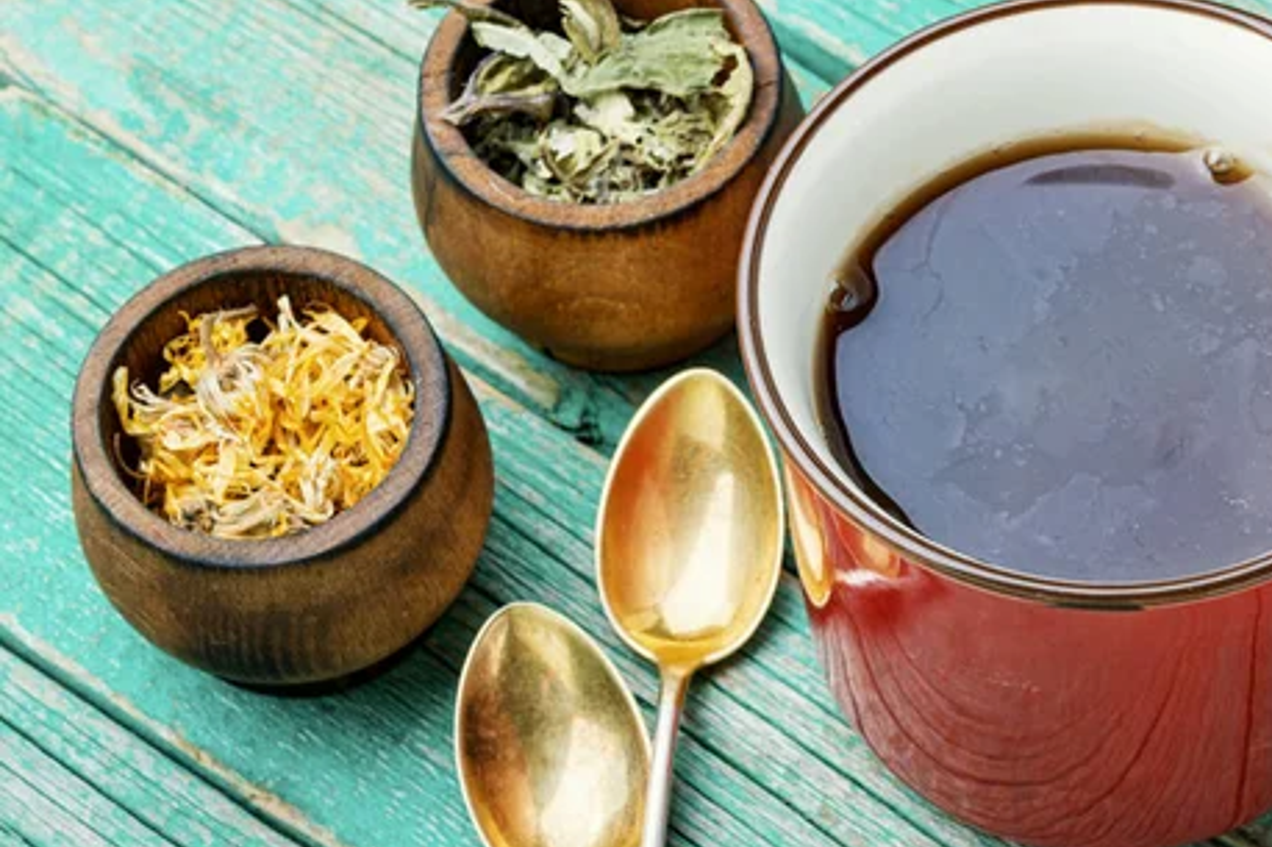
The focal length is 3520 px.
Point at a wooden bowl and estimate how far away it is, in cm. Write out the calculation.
Pixel: (304, 570)
Opposite edges: (165, 276), (370, 665)
Apparent size = √((370 − 165)² + (665 − 276)²) = 440 px
Physical size ≈ 5.8 cm
Distance = focal length × physical size / apparent size = 3520 × 5.8 / 440 = 46.4 cm
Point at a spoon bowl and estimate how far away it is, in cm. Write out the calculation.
Pixel: (690, 526)
Opposite edges: (679, 667), (704, 370)
Apparent size = √((704 − 679)² + (667 − 370)²) = 298 px
Physical size ≈ 4.2 cm
Distance = focal length × physical size / apparent size = 3520 × 4.2 / 298 = 49.6 cm
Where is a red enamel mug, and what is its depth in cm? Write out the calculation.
Pixel: (1148, 651)
Opposite edges: (990, 9), (1265, 809)
Apparent size = √((1265 − 990)² + (809 − 9)²) = 846 px
Physical size ≈ 10.5 cm
Distance = focal length × physical size / apparent size = 3520 × 10.5 / 846 = 43.7 cm
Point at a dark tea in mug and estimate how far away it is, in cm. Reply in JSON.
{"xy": [1106, 362], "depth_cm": 43.8}
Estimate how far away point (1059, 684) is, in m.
0.424
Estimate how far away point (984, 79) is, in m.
0.453
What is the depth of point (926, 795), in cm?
47.1
